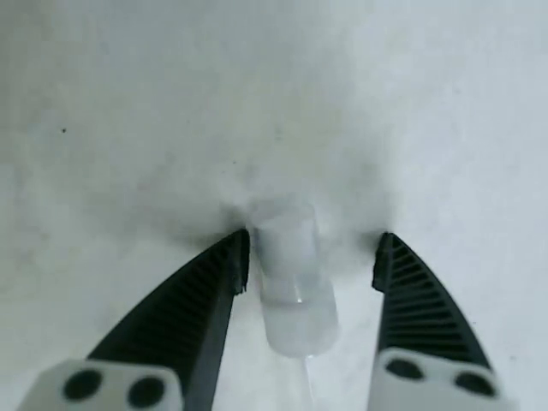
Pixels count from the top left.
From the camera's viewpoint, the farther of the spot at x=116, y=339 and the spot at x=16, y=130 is the spot at x=16, y=130.
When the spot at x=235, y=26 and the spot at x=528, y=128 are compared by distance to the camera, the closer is the spot at x=235, y=26.
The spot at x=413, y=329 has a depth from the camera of 9 centimeters.
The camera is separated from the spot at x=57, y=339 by 15 centimeters.
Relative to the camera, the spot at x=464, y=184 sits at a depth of 14 centimeters.
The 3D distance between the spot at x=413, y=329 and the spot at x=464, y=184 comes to 7 centimeters.
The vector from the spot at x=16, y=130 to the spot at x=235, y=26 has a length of 8 centimeters.
